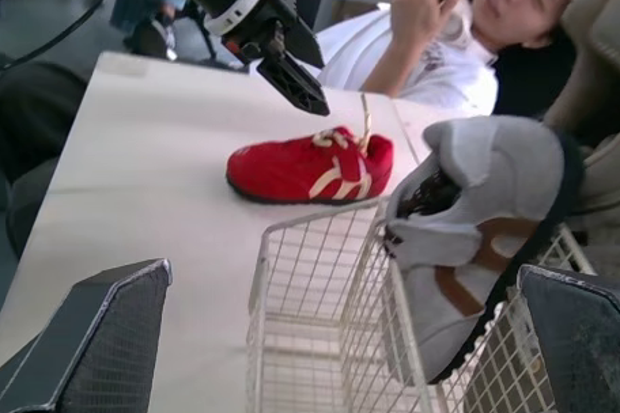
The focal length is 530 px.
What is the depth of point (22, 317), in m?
0.376
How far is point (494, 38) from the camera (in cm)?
93.0
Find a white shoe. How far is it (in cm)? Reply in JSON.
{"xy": [483, 204], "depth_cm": 24.2}
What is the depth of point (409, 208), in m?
0.267
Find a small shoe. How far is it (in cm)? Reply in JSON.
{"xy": [324, 167], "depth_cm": 51.2}
